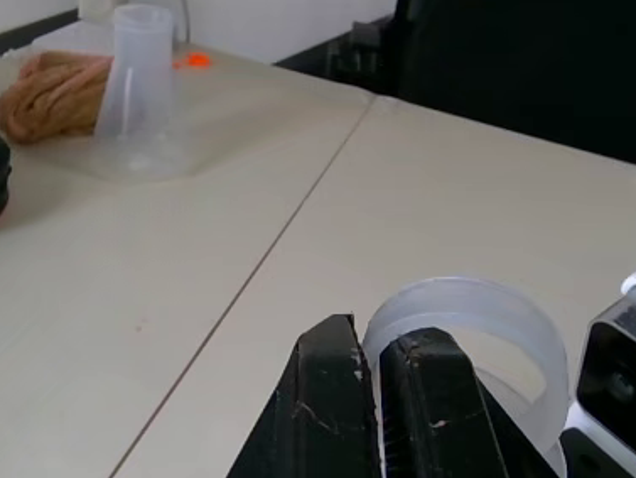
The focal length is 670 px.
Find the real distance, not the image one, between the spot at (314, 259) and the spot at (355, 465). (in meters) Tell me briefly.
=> The spot at (314, 259) and the spot at (355, 465) are 0.448m apart.
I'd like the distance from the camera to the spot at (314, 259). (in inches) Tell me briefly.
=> From the viewpoint of this photo, the spot at (314, 259) is 20.1in away.
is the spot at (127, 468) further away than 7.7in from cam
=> yes
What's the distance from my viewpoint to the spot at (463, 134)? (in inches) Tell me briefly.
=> The distance between the lens and the spot at (463, 134) is 31.1in.
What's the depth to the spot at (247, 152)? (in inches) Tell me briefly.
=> In camera coordinates, the spot at (247, 152) has a depth of 25.1in.
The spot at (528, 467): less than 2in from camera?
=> no
